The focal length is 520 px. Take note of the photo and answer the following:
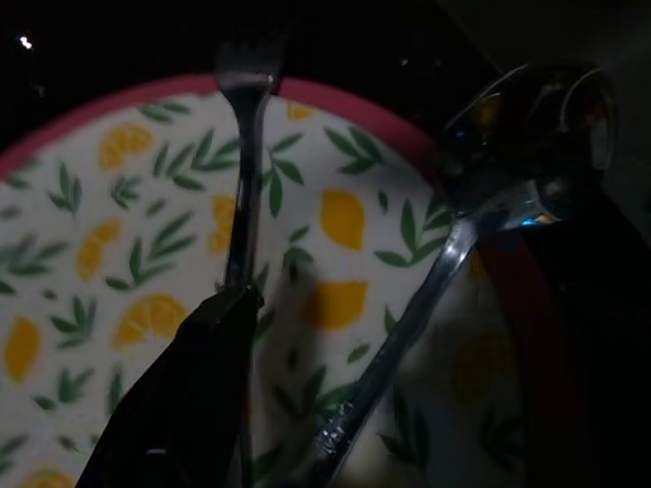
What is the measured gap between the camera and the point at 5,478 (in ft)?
0.50

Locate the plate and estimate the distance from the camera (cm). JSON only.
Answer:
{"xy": [66, 257], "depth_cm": 16.2}

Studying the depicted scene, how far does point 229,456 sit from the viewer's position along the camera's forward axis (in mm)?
88

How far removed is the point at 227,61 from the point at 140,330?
0.10 meters

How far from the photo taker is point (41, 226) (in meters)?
0.17

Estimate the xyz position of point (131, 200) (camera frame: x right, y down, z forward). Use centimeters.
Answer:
(-6.0, -1.3, 16.2)

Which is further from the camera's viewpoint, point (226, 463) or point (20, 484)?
point (20, 484)

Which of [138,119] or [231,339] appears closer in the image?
[231,339]

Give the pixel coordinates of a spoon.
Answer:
(528, 137)

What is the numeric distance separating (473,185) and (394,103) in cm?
6.6

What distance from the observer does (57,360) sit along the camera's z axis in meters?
0.15

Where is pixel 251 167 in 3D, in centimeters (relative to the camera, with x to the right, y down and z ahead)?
(-2.2, -2.3, 15.3)

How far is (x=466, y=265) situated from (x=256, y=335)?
5.7cm

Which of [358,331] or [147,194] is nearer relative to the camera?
[358,331]

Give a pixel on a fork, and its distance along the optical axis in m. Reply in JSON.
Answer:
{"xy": [249, 69], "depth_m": 0.183}

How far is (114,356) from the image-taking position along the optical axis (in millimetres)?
149

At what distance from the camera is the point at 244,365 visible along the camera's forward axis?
10.2 centimetres

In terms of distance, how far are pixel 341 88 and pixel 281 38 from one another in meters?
0.03

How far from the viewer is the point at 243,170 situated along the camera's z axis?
0.15m

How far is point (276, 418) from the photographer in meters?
0.13
